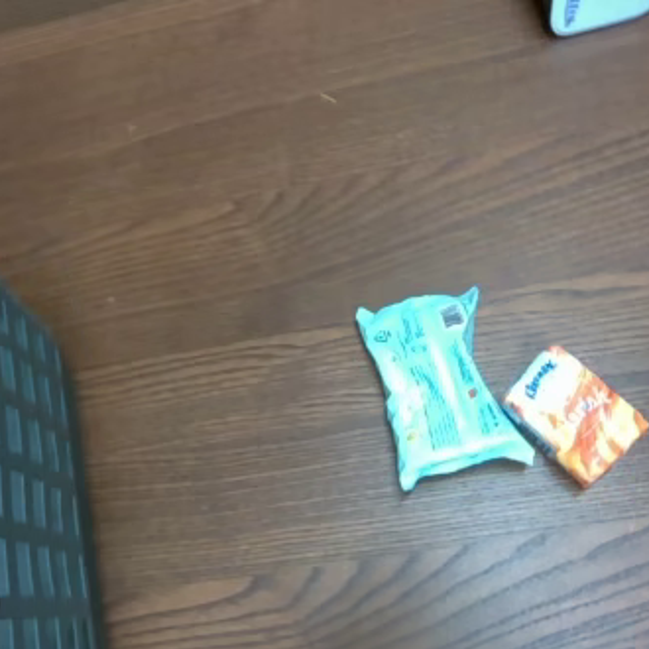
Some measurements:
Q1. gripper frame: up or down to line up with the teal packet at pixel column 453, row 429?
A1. Go down.

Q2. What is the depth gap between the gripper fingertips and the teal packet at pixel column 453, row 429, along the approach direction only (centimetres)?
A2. About 26.1 centimetres along the axis.

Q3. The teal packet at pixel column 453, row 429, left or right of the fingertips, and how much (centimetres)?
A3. My estimate is 8.0 centimetres to the right.

